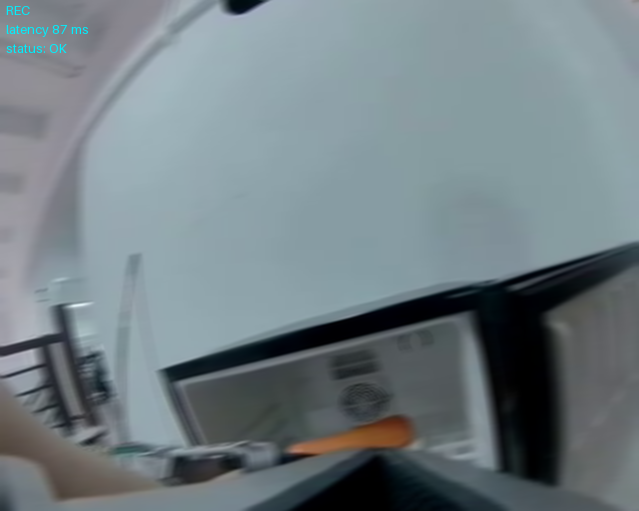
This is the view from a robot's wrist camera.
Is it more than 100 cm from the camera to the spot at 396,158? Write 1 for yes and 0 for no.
0
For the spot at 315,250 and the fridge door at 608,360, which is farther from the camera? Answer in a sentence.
The spot at 315,250 is further away.
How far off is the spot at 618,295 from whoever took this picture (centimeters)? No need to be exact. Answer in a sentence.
It's 15 cm away.
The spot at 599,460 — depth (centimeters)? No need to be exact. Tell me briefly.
Close to 11 cm.
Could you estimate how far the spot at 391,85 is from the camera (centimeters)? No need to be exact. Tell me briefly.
61 cm.
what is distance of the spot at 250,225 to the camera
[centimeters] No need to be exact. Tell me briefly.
Close to 75 cm.
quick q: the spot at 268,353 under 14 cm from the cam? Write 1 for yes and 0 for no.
0
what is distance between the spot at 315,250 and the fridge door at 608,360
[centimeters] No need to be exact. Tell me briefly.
Roughly 61 cm.
